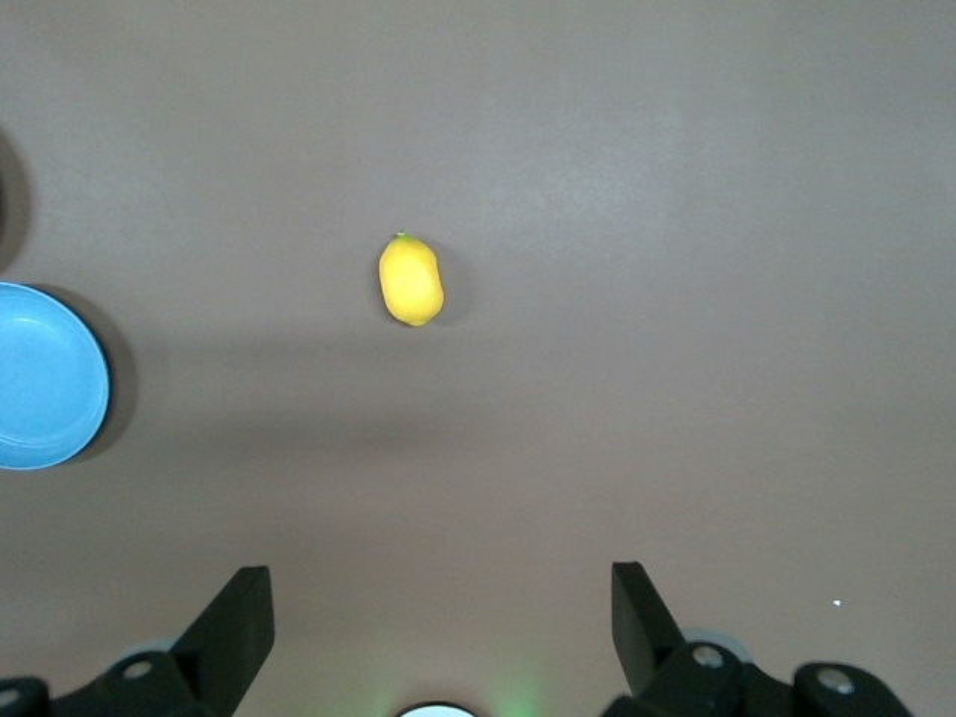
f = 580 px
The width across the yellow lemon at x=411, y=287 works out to 5 cm.
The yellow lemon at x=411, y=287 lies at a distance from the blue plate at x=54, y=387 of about 41 cm.
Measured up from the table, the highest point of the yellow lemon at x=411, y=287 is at 6 cm.
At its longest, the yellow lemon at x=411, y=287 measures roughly 9 cm.
